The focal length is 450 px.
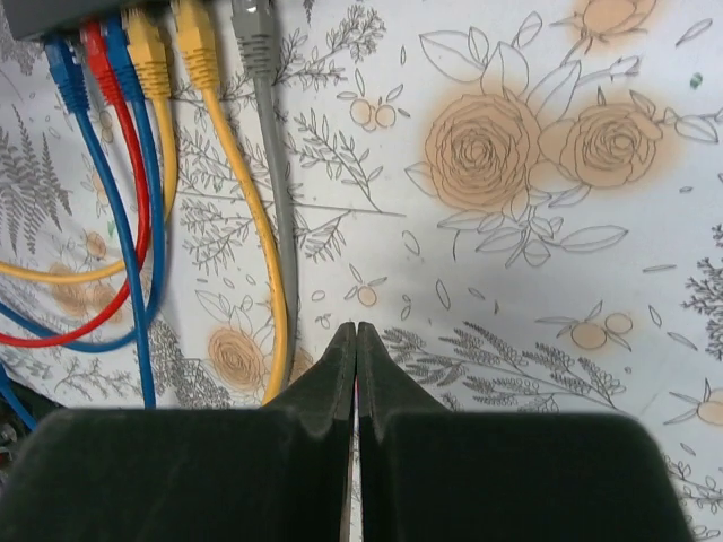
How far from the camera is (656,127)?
132mm

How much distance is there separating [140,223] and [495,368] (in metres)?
0.190

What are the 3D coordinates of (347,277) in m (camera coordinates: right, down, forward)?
(-0.006, 0.001, 0.199)

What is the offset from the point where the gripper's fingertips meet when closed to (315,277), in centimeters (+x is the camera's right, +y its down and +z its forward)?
(-2.0, -1.9, 5.7)

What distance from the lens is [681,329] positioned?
0.484ft

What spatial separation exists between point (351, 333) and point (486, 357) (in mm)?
76

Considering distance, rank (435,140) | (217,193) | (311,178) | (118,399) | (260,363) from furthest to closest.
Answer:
(118,399)
(260,363)
(217,193)
(311,178)
(435,140)

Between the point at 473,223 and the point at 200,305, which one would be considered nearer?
the point at 473,223

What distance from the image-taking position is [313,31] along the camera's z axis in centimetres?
16.9

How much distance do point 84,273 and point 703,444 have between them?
32.1cm

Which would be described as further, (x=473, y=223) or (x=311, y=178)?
(x=311, y=178)

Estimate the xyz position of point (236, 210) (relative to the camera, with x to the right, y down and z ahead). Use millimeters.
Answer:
(-60, -32, 214)

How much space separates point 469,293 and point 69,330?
29.4 cm

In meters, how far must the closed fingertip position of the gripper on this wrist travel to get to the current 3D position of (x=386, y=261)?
0.047

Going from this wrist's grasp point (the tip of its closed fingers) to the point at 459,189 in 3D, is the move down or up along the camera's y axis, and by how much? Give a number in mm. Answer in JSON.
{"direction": "up", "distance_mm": 51}

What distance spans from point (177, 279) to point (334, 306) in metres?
0.101

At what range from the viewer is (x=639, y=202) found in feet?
0.462

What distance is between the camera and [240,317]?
0.779 feet

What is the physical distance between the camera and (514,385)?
0.181 metres

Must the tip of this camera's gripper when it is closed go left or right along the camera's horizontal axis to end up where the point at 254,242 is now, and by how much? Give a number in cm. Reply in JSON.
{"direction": "left", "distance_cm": 5.1}

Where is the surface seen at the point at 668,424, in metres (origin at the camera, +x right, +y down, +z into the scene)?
(0.111, 0.054, 0.159)

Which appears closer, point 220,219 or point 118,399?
point 220,219

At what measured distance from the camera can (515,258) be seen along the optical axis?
164 mm

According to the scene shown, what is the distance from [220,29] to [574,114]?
0.145 meters

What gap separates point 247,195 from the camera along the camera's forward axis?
0.655 ft

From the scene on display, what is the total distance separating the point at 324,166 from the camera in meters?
0.186

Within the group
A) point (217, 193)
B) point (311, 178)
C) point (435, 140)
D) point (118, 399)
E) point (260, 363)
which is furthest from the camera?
point (118, 399)
